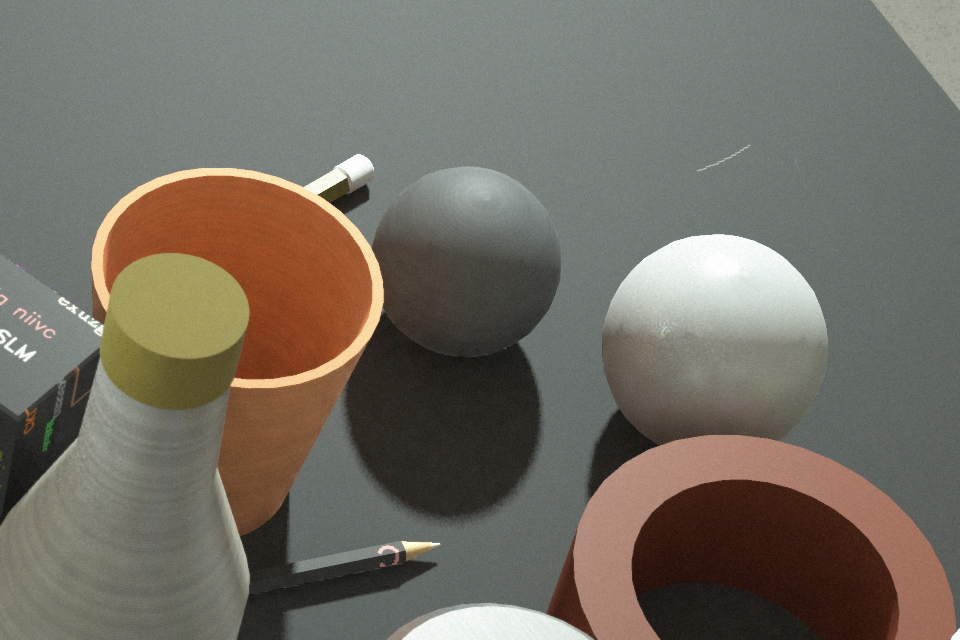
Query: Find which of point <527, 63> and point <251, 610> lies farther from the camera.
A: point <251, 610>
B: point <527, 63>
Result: B
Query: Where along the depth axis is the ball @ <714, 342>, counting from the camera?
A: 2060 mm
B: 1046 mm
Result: B
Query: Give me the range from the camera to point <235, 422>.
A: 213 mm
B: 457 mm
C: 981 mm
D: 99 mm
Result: C
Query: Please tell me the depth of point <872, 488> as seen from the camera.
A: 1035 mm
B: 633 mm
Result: A
